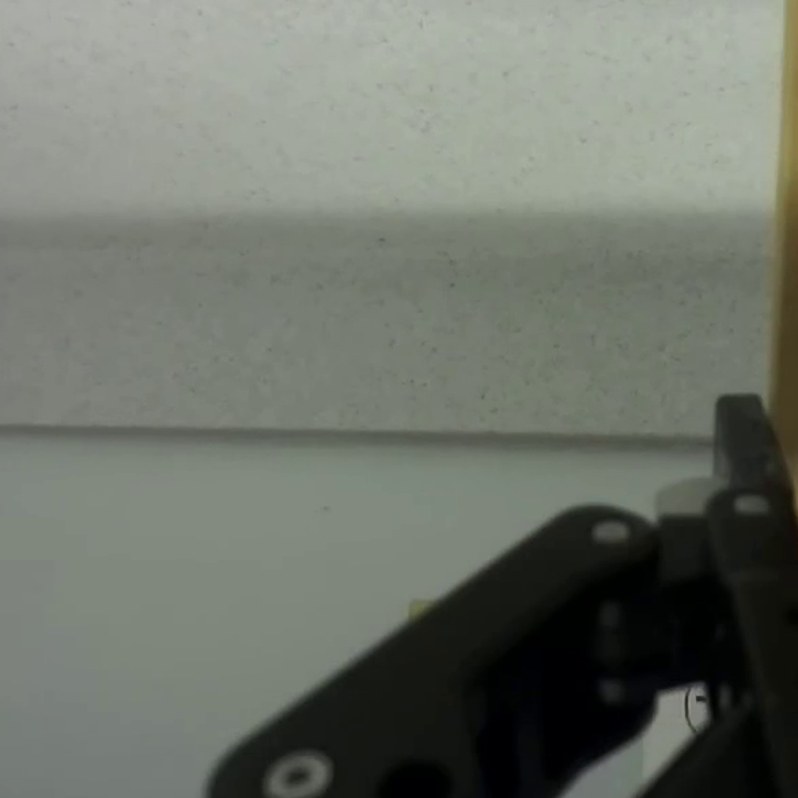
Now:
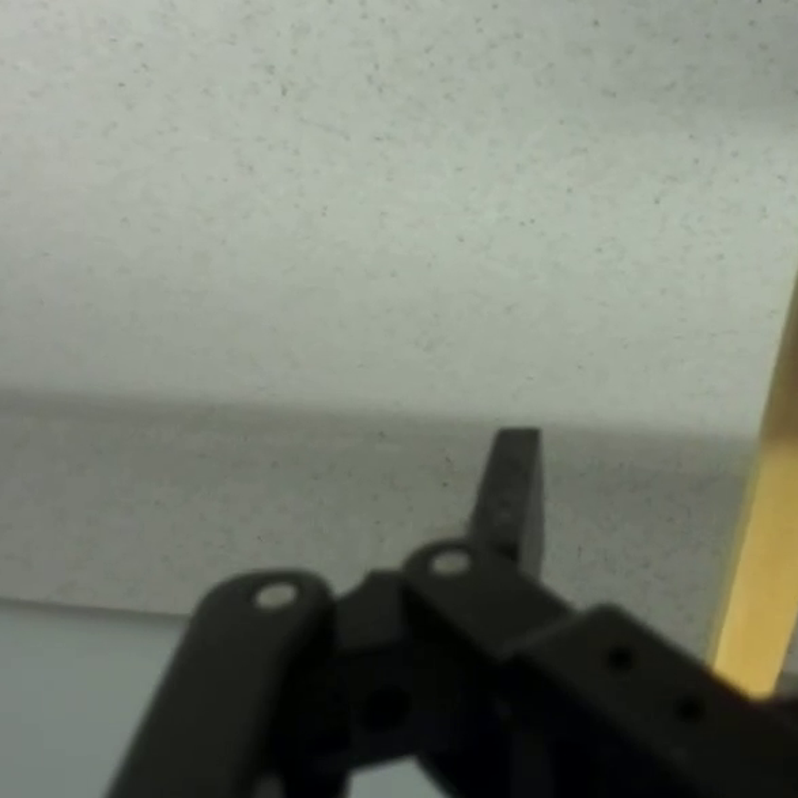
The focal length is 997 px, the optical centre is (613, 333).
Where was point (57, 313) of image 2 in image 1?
[34, 118]
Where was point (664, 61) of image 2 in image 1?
out of view
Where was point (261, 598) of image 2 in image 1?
on the gripper
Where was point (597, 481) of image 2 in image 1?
[606, 271]
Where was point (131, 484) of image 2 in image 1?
[132, 306]
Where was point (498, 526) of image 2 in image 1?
on the gripper
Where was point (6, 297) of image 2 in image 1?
out of view
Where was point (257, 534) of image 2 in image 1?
[266, 346]
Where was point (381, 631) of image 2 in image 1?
on the gripper
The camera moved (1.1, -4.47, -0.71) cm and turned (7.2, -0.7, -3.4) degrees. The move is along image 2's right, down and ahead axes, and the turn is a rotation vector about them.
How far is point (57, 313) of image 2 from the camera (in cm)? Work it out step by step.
Same point in image 1: (34, 118)
Lens distortion: small
Corrected for the turn = (34, 118) rotated by (-7.2, 0.7, 3.4) degrees = (72, 215)
Shift in y = 215 - 313 = -98 px
Pixels from centre = 215 - 333 = -118 px
Depth = (focal length × move down - pixels from centre × move ahead) / shift = (997 × (-4.47) - (-118) × (-0.71)) / (-98) = (-4456.59 - 83.78) / (-98) = -4540.37 / (-98) = 46.3 cm
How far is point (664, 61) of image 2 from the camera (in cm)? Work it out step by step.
Same point in image 1: out of view, so can't triangulate
Depth ≈ 28.7 cm
